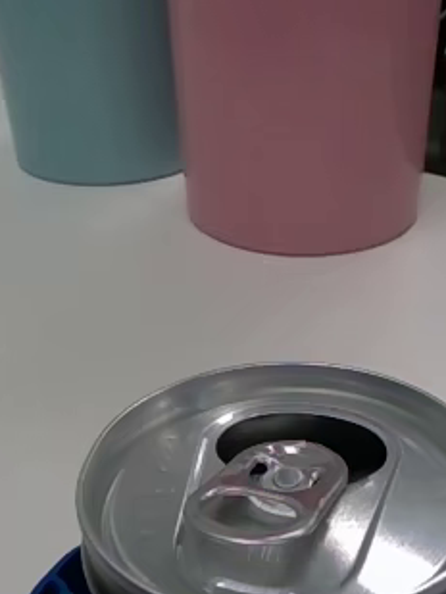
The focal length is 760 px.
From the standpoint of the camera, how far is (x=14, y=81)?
0.514 metres

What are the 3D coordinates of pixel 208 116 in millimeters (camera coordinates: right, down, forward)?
(-7, -98, 411)

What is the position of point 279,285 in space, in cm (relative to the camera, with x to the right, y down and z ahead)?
(3.0, -0.6, 40.1)

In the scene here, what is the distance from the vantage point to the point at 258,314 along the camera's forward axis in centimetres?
37.6

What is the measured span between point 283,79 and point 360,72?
39 mm

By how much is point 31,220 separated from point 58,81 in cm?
9.2

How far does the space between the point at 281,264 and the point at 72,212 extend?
151mm

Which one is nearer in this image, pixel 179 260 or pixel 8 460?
pixel 8 460

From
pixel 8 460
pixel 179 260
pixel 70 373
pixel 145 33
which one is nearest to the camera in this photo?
pixel 8 460

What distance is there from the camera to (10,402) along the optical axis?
32.5 cm

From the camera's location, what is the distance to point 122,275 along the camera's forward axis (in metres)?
0.417

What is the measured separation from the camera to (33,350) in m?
0.359

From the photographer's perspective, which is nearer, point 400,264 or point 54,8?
point 400,264

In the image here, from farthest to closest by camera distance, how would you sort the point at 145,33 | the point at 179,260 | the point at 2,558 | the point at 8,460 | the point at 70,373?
the point at 145,33 → the point at 179,260 → the point at 70,373 → the point at 8,460 → the point at 2,558

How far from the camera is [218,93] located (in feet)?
1.307

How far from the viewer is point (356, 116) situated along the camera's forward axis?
38.6cm

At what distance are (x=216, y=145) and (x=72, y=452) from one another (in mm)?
195

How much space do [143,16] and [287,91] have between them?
14.6 centimetres

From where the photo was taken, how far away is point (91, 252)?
44.1cm

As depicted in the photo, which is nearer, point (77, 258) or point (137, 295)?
point (137, 295)

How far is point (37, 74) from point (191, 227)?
0.147 m

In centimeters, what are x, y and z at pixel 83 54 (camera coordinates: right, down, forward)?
(-8.7, -15.2, 48.1)

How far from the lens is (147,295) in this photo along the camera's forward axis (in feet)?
1.301
